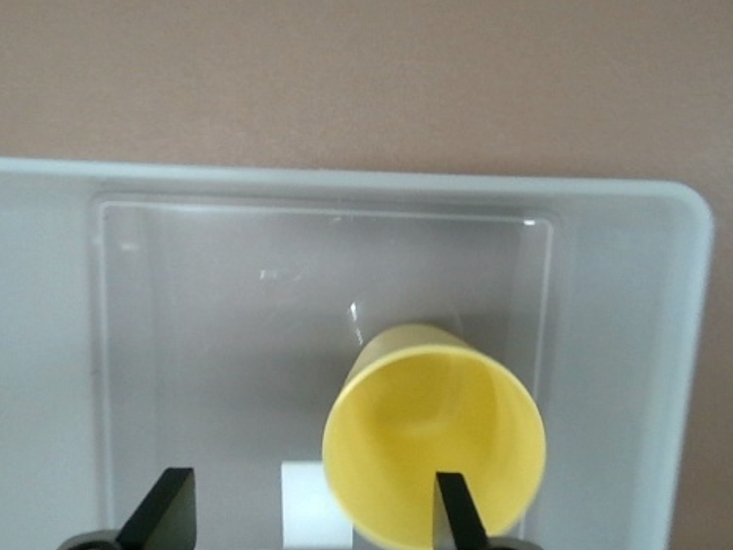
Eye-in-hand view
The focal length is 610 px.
The cup located at column 434, row 451 and the surface at column 0, row 319: which of them is farther from the lens?
Answer:
The cup located at column 434, row 451
How far off is the bin floor located at column 206, row 379 from whoever took this picture in centimetres?
Answer:
Around 29.2 centimetres
Calculate the distance from the cup located at column 434, row 451 to the surface at column 82, row 420. In centimetres, please.
Answer:
Around 16.9 centimetres
Let me know the depth of the surface at column 603, row 338. In centimetres, please.
Answer:
Around 29.2 centimetres
Estimate how far from the lens the surface at column 397, row 104 is. In centimetres, please.
Answer:
Around 27.7 centimetres
Does the gap between the lens and the surface at column 161, row 286 exceed 70 centimetres?
Answer:
No
Give me the depth of the surface at column 365, row 244. In centimetres, please.
Answer:
Around 28.4 centimetres
Looking at this photo, what's the depth of the surface at column 607, row 549 in centimetres?
Answer:
Around 30.6 centimetres
